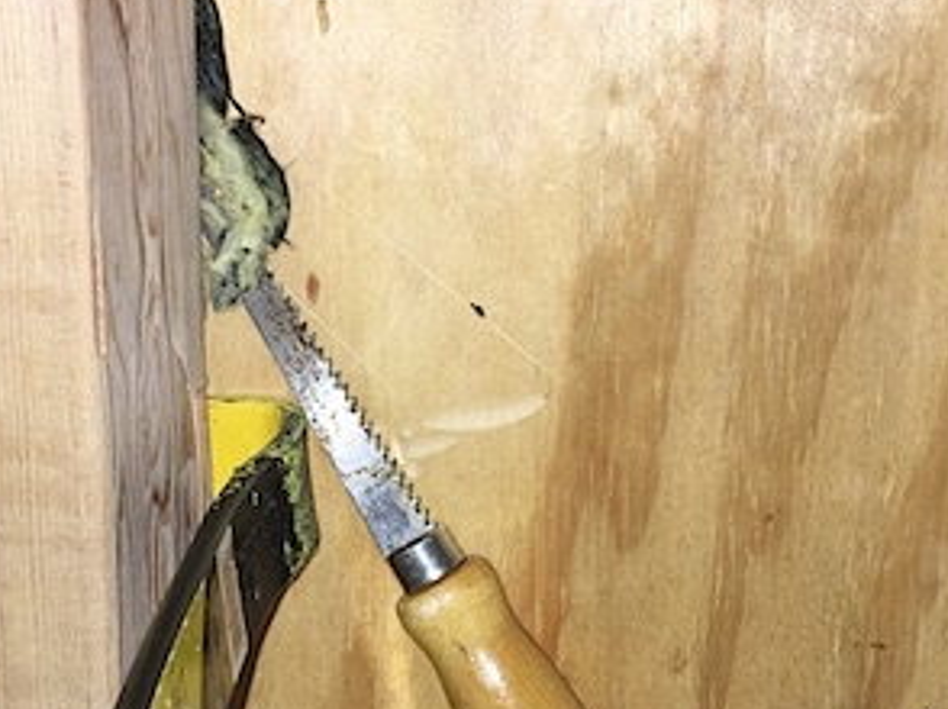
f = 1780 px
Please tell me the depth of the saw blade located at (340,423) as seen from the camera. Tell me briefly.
Estimated at 484 mm.
